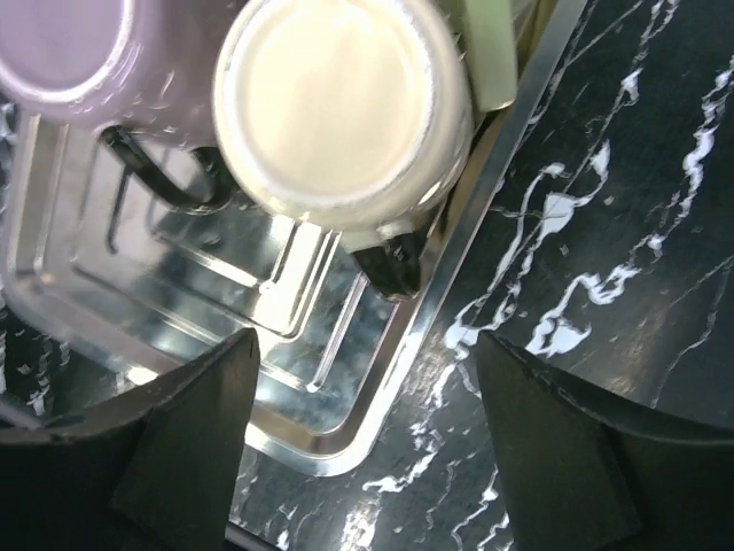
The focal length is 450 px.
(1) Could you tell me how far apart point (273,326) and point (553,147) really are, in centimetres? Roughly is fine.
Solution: Straight line: 17 centimeters.
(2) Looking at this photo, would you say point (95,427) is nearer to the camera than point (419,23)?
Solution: yes
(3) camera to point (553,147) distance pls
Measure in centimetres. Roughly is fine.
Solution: Looks like 21 centimeters.
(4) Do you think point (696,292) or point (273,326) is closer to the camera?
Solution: point (696,292)
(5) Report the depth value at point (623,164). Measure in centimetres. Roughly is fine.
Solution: Approximately 20 centimeters.
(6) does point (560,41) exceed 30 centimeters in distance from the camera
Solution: no
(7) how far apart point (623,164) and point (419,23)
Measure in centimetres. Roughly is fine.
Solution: About 13 centimeters apart.
